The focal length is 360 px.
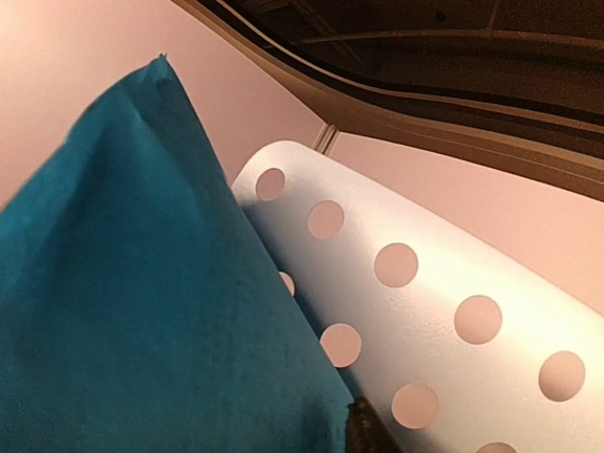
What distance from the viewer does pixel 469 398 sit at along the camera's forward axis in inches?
4.73

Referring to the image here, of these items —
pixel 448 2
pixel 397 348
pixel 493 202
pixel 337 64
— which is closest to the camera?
pixel 397 348

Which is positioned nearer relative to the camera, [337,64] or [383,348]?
[383,348]

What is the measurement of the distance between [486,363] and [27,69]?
0.684 meters

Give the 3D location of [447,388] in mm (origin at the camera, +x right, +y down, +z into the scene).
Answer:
(59, 66, 126)

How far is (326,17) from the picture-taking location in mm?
2737

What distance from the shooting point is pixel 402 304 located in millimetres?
148

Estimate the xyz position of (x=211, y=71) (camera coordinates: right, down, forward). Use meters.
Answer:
(-0.177, -0.303, 0.639)

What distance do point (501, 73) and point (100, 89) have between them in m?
2.614

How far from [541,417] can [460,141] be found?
8.258 ft

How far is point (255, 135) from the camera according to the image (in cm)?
75.1

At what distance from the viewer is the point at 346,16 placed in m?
2.747

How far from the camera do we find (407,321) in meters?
0.144

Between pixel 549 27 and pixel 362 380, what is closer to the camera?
pixel 362 380

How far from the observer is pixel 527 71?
79.67 inches

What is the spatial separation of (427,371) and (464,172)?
56.0cm

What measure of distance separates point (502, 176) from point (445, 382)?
53.9 centimetres

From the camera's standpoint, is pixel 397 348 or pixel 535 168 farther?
pixel 535 168

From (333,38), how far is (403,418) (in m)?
3.089

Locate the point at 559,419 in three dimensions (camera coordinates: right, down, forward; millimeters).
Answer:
(99, 74, 98)

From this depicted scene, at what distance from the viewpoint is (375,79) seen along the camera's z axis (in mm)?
3128

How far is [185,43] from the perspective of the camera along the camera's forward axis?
58.6 centimetres

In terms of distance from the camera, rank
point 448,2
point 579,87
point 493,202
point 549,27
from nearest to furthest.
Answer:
point 493,202 → point 549,27 → point 579,87 → point 448,2
